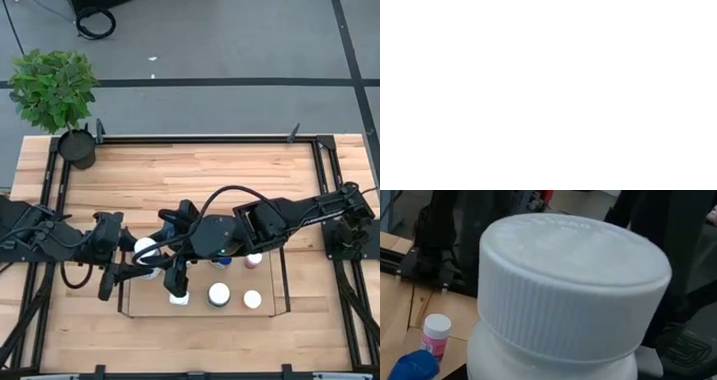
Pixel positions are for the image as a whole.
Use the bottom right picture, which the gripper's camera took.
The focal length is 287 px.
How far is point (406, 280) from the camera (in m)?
0.676
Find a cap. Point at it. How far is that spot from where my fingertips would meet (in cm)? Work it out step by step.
Where the fingertips would meet: at (542, 377), depth: about 11.0 cm
Cap: at (571, 298), depth: about 5.6 cm
Ahead = object depth - fingertip depth = 5.6 - 11.0 = -5.4 cm
Right of the fingertips: about 0.1 cm
Down from the fingertips: about -2.5 cm
Total distance = sqrt(ahead^2 + right^2 + down^2) = sqrt((-5.4)^2 + 0.1^2 + (-2.5)^2) = 6.0 cm
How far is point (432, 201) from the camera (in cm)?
53.3
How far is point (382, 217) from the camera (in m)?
2.425
